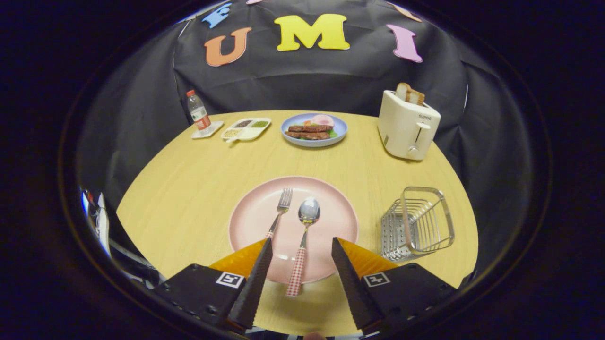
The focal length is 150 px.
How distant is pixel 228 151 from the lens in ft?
1.291

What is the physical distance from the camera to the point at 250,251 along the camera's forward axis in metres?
0.106

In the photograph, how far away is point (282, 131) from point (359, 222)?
0.330m

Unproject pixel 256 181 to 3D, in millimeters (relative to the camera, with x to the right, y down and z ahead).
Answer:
(-104, 20, 307)

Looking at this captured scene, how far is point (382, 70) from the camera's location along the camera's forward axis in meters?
0.490

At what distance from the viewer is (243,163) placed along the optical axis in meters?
0.352

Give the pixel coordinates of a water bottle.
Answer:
(198, 113)

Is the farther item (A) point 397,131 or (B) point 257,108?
(B) point 257,108

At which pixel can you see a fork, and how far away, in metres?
(282,204), 0.253 metres

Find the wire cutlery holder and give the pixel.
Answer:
[418, 222]

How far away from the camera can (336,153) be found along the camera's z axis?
1.230ft

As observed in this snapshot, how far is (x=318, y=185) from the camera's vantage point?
0.873 feet

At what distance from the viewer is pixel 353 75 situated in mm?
547

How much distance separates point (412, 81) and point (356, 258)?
0.881m

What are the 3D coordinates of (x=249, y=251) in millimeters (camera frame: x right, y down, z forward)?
(-49, 77, 105)

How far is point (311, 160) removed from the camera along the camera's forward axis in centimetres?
35.5

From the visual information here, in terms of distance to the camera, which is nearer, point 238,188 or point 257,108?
point 238,188

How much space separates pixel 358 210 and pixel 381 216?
0.146 feet

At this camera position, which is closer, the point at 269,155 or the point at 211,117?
the point at 269,155

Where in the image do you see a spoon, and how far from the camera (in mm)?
(306,222), 228 mm

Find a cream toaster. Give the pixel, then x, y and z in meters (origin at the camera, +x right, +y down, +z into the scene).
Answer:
(407, 125), at (0.231, -0.125, 0.276)

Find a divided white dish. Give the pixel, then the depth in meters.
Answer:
(246, 128), 0.462 meters

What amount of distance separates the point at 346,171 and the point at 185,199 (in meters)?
0.379
